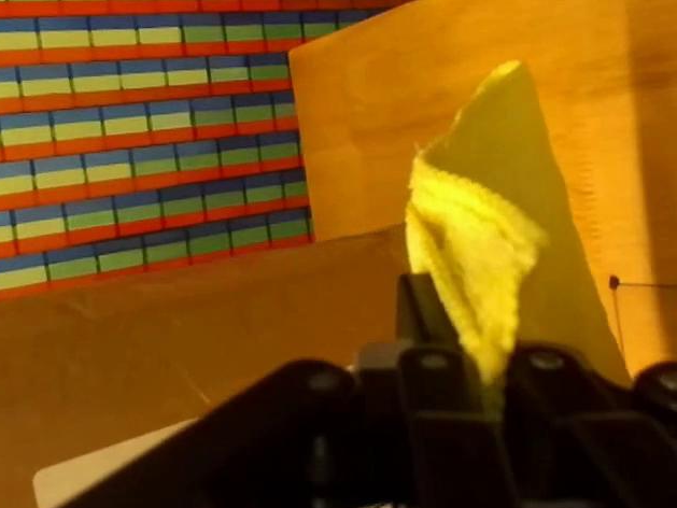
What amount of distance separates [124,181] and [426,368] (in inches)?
24.80

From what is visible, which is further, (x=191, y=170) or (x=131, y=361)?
(x=191, y=170)

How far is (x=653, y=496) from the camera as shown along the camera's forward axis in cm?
9.2

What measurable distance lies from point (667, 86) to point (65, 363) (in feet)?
0.782

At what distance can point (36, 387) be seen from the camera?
0.757 feet

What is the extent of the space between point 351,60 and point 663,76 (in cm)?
19.5

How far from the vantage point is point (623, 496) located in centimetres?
9.3

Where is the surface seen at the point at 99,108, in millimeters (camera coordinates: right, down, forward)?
(-216, -132, 697)

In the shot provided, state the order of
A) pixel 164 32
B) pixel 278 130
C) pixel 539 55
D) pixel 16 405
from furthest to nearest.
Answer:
pixel 278 130
pixel 164 32
pixel 539 55
pixel 16 405

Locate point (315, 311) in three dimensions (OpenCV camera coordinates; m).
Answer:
(-0.009, 0.021, 0.290)

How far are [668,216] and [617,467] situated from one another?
0.787 feet

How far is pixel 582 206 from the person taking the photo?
0.346m

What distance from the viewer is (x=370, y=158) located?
17.94 inches

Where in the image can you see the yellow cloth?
(509, 171)

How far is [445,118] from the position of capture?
40.2 centimetres

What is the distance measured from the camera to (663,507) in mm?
91

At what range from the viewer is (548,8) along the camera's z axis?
1.117ft

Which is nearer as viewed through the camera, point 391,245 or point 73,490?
point 73,490
